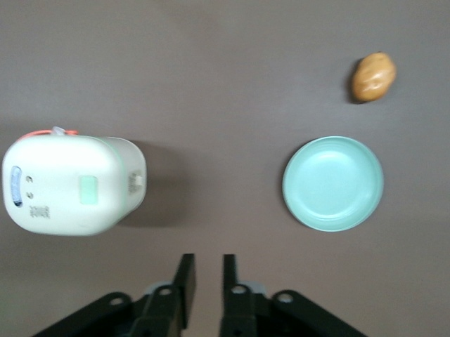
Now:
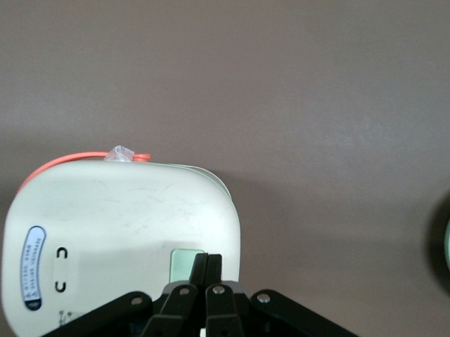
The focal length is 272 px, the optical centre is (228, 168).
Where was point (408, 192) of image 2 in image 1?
[266, 151]
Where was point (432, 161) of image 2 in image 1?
[281, 130]
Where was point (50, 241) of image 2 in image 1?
[23, 174]
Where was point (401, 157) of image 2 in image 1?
[260, 128]
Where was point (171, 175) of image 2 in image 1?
[80, 140]
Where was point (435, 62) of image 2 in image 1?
[281, 63]
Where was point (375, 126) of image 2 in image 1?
[242, 108]
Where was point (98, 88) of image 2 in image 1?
[60, 89]
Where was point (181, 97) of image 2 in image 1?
[113, 93]
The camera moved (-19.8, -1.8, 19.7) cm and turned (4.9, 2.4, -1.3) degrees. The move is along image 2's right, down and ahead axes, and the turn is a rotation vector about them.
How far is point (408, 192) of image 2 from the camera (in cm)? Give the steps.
Match in image 1: (266, 151)
Lens distortion: small
Corrected for the turn = (266, 151) rotated by (-4.9, -2.4, 1.3) degrees = (254, 175)
Disparity in x = 254 − 408 = -154 px
Pixels from centre = 254 − 228 = 26 px
Depth = (focal length × move right − pixels from centre × move ahead) ÷ disparity = (272 × (-19.8) − 26 × 19.7) ÷ (-154) = (-5385.6 − 512.2) ÷ (-154) = -5897.8 ÷ (-154) = 38.3 cm
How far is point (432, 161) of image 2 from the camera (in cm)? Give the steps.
Match in image 1: (281, 130)
Lens distortion: small
Corrected for the turn = (281, 130) rotated by (-4.9, -2.4, 1.3) degrees = (269, 155)
Disparity in x = 269 − 432 = -163 px
Pixels from centre = 269 − 228 = 41 px
Depth = (focal length × move right − pixels from centre × move ahead) ÷ disparity = (272 × (-19.8) − 41 × 19.7) ÷ (-163) = (-5385.6 − 807.7) ÷ (-163) = -6193.3 ÷ (-163) = 38.0 cm
